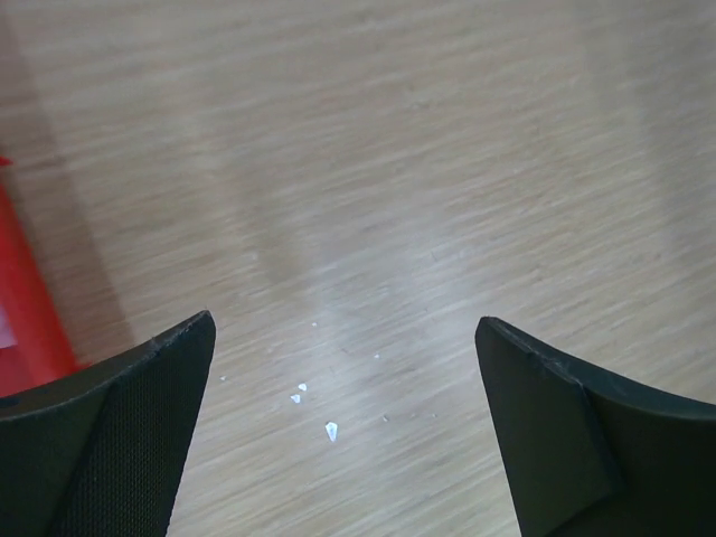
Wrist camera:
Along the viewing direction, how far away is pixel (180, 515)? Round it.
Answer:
33 centimeters
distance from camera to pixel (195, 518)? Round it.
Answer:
33 centimeters
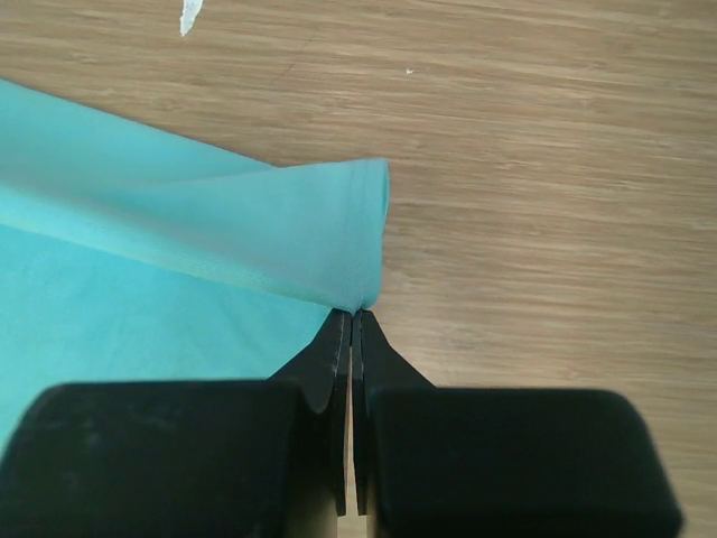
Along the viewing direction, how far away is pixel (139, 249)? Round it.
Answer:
21 centimeters
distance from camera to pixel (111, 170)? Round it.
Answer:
22 centimeters
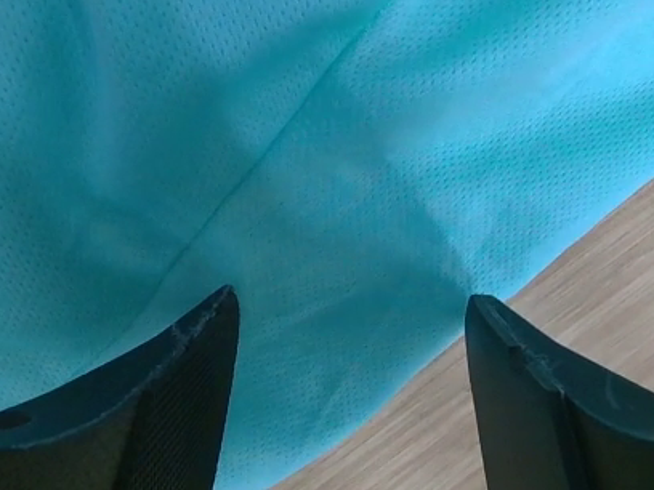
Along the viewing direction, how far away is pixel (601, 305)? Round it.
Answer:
18 centimeters
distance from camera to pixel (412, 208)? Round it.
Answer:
14 centimeters
